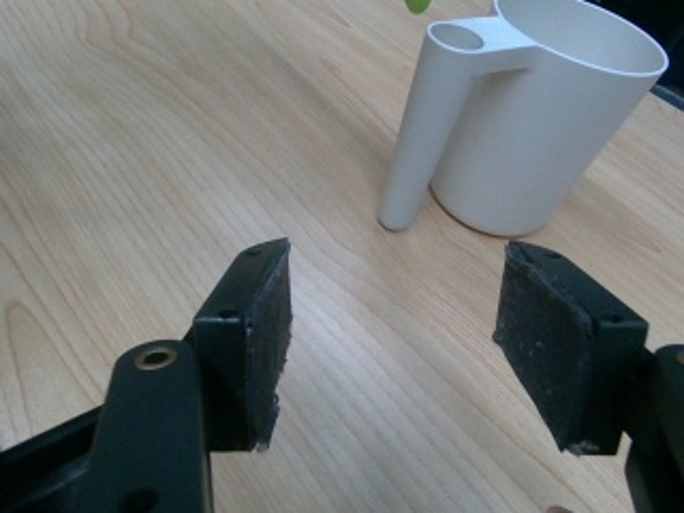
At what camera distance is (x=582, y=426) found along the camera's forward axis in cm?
7.6

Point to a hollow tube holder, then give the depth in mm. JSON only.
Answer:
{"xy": [432, 118], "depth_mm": 178}

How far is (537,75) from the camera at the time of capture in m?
0.176

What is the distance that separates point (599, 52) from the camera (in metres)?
0.219

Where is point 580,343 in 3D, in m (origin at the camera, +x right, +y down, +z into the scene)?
(0.038, 0.014, 0.073)

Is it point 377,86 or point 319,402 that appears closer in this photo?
point 319,402

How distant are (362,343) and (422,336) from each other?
27mm

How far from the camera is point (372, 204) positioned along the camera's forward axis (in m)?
0.244

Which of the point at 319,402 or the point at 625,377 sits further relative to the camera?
the point at 319,402

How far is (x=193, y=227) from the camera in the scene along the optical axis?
0.700 ft

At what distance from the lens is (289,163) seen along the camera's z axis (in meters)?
0.253

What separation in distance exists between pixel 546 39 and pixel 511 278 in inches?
7.16

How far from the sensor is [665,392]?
6.3 cm

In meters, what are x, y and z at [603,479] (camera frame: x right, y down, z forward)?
(0.098, 0.084, 0.172)

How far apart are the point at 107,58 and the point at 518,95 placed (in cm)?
24.4

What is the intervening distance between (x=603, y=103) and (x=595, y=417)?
14.7 centimetres

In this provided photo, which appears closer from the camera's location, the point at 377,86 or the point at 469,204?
the point at 469,204

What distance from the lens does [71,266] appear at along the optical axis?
190 mm
